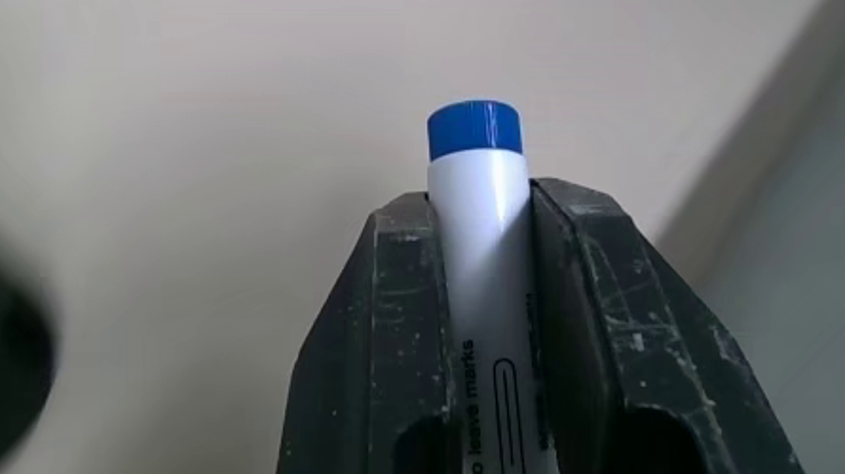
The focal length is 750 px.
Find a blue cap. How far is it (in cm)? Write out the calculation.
Pixel: (473, 124)
Edges: (427, 132), (518, 124)
Size in the image = √((518 − 427)² + (132 − 124)²) = 91 px
Physical size ≈ 1.2 cm
Distance = focal length × physical size ÷ size in the image = 750 × 1.2 ÷ 91 = 9.9 cm
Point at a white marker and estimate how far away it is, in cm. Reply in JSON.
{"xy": [477, 181], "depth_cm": 9.4}
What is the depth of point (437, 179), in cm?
9.7
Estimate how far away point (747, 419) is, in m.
0.060
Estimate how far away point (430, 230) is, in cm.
8.4
